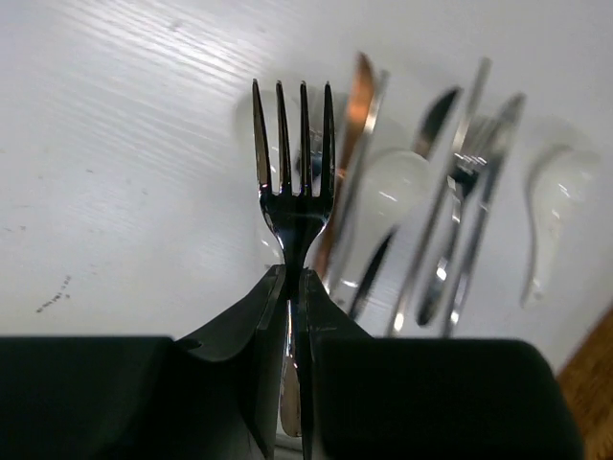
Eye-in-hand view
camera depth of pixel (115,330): 28.0cm
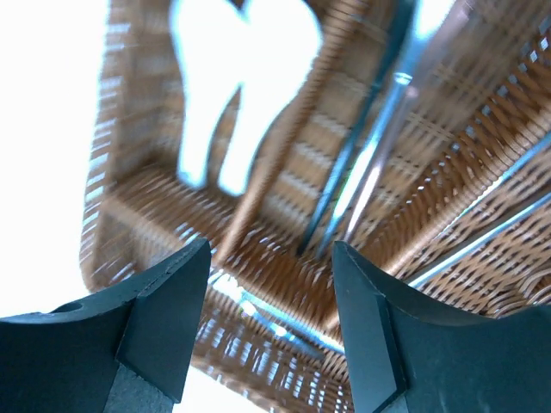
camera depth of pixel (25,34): 25.2cm
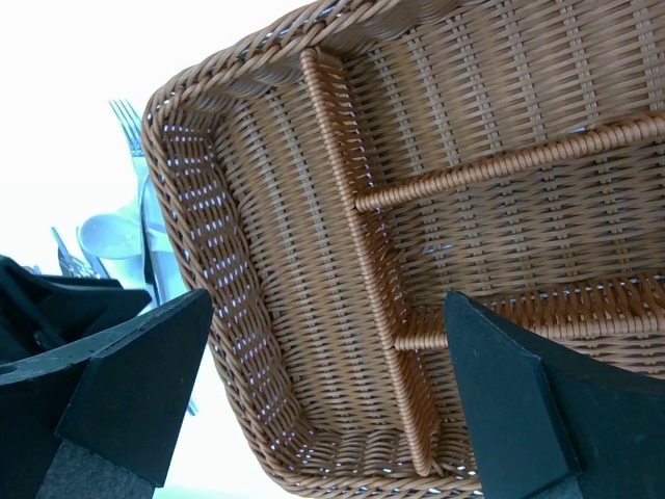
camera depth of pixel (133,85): 32.6cm
